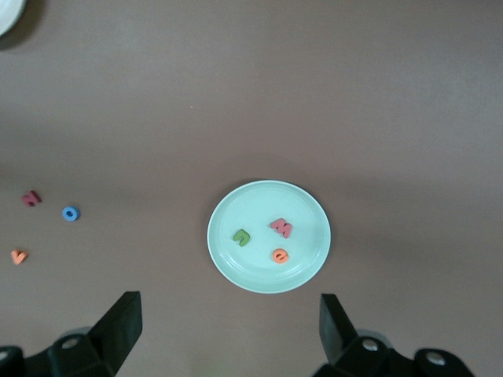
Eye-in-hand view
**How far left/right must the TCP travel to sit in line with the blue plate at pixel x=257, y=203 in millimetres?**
right by 20

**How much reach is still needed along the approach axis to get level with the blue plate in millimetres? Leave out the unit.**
333

